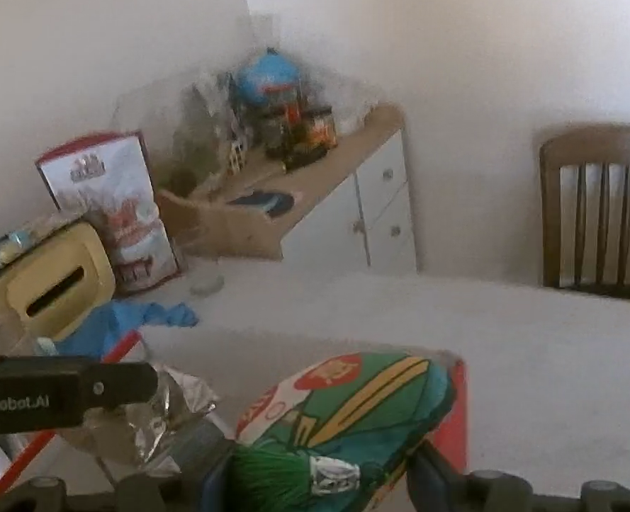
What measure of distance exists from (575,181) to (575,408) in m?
0.750

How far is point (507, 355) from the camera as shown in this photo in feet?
1.528

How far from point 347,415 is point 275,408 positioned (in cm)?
2.0

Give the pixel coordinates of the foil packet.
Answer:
(154, 419)

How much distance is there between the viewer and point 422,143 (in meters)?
1.204

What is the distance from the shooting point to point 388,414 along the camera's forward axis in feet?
0.409

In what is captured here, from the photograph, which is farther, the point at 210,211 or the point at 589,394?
the point at 210,211

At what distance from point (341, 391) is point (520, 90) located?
108.3 centimetres

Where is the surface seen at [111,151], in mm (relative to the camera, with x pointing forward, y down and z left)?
(638, -140, 260)

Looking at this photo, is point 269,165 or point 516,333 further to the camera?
point 269,165

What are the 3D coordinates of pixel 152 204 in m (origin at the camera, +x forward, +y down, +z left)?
(0.679, -0.072, 0.215)

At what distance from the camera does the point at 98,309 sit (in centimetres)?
60.5

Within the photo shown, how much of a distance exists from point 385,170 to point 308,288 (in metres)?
0.537

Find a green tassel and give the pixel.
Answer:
[272,476]

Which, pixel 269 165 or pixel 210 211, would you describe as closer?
pixel 210 211

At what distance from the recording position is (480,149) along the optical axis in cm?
114.9

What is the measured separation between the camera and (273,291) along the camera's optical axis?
2.139 feet

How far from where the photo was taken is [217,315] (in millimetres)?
627

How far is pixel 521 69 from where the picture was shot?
1018 millimetres
